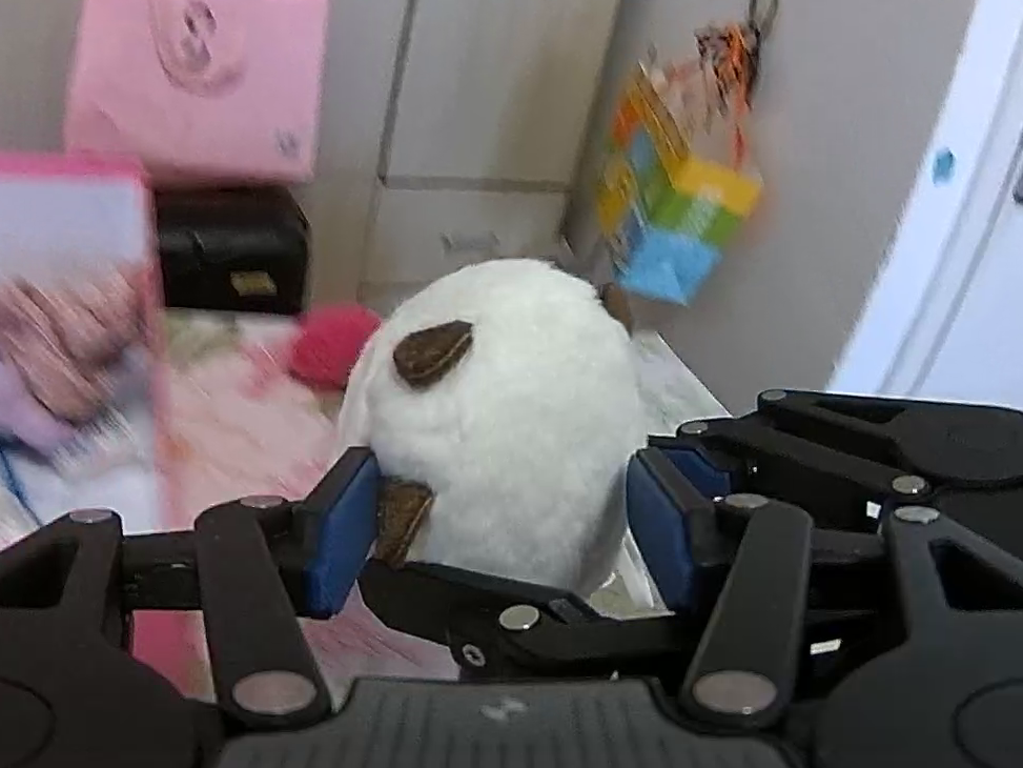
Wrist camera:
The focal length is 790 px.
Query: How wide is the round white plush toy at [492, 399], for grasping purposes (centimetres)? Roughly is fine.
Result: 6 cm
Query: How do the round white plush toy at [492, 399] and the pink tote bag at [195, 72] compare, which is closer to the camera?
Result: the round white plush toy
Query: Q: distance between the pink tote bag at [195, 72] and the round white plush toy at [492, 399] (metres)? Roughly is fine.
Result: 0.87 m
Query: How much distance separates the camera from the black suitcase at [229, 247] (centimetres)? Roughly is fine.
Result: 91 cm
